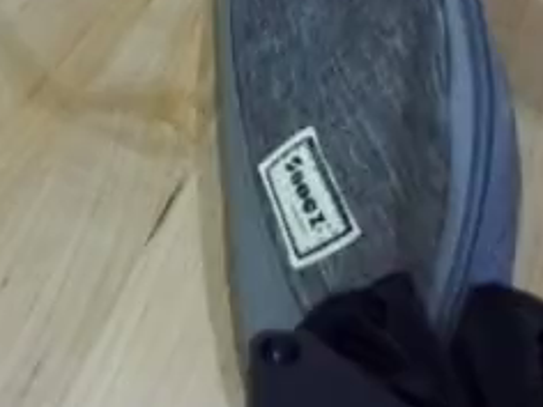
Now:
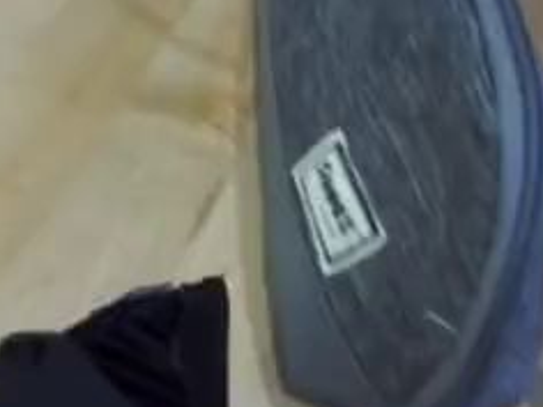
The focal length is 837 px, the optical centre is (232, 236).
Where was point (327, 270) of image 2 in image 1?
[297, 265]
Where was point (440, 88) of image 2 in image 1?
[398, 78]
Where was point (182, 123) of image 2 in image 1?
[142, 122]
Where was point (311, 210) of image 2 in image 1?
[279, 206]
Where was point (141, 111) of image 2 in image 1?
[99, 111]
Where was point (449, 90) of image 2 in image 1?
[407, 80]
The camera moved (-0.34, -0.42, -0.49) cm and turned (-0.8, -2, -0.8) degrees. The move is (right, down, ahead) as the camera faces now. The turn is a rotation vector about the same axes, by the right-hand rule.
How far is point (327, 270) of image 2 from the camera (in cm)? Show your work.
Match in image 1: (297, 265)
Lens distortion: small
Corrected for the turn = (297, 265) rotated by (0.8, 2, 0.8) degrees = (326, 254)
Disparity in y = 254 - 270 = -16 px
Pixels from centre = 254 - 236 = 18 px
Depth = (focal length * move down - pixels from centre * move ahead) / disparity = (837 * (-0.42) - 18 * (-0.49)) / (-16) = (-351.54 - (-8.82)) / (-16) = -342.72 / (-16) = 21.4 cm
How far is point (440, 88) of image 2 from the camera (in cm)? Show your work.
Match in image 1: (398, 78)
Lens distortion: small
Corrected for the turn = (398, 78) rotated by (0.8, 2, 0.8) degrees = (431, 67)
Disparity in y = 67 - 88 = -21 px
Pixels from centre = 67 - 236 = -169 px
Depth = (focal length * move down - pixels from centre * move ahead) / disparity = (837 * (-0.42) - (-169) * (-0.49)) / (-21) = (-351.54 - 82.81) / (-21) = -434.35 / (-21) = 20.7 cm
